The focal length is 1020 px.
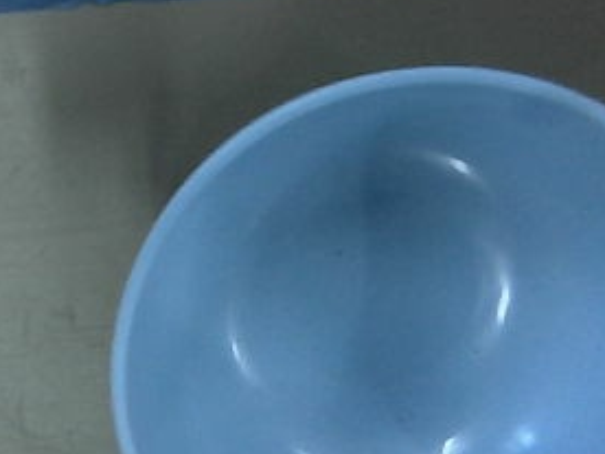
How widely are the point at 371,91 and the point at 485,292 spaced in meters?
0.081

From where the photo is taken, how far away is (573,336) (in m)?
0.263

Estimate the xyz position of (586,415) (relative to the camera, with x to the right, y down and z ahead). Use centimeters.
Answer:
(6.8, 4.6, 26.2)

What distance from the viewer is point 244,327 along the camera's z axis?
259 millimetres

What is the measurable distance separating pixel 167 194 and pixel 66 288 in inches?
1.44

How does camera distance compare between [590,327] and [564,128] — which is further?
[590,327]

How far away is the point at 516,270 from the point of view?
0.265 meters

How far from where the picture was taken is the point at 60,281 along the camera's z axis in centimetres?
26.1

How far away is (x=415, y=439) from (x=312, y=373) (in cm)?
3.2

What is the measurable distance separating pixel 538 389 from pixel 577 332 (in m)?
0.019

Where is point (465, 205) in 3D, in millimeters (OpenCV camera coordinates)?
(40, -6, 258)

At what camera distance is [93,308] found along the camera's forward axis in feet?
0.871

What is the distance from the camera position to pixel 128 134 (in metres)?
0.252

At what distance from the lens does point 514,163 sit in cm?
24.3

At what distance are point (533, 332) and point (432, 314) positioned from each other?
0.082ft

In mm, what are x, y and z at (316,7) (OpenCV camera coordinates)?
(4, -54, 249)

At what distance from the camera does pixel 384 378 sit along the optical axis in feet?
0.897

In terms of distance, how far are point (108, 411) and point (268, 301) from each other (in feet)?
0.184

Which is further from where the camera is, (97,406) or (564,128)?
(97,406)

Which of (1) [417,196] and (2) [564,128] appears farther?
(1) [417,196]

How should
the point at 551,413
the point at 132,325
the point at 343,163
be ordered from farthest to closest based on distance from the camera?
the point at 551,413 > the point at 343,163 > the point at 132,325

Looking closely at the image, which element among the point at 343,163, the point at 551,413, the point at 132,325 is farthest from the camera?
the point at 551,413

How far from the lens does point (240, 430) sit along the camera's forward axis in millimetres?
259
